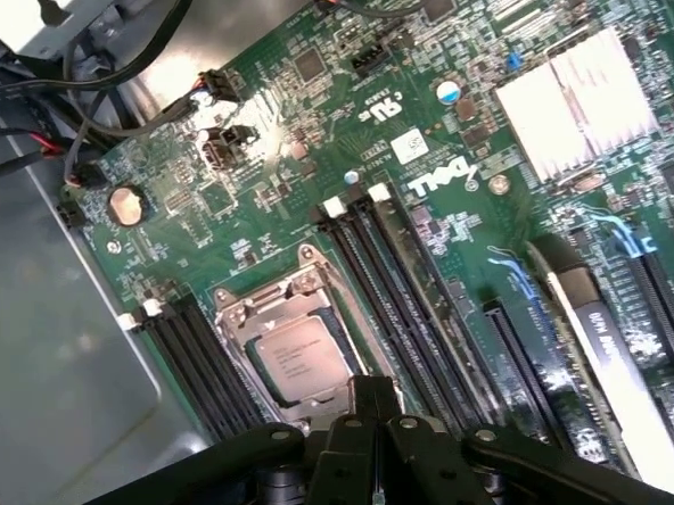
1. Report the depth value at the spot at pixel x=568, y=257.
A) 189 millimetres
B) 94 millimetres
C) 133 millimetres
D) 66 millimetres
C) 133 millimetres
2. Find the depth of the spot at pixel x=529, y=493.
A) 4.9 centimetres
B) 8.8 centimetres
B) 8.8 centimetres
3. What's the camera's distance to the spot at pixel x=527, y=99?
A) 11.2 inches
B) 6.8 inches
B) 6.8 inches
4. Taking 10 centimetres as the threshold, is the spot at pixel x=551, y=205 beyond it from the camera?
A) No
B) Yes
B) Yes
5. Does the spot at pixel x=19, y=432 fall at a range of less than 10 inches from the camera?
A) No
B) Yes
B) Yes
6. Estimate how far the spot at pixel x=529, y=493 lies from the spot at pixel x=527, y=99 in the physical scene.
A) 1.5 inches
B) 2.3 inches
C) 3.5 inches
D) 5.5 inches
D) 5.5 inches
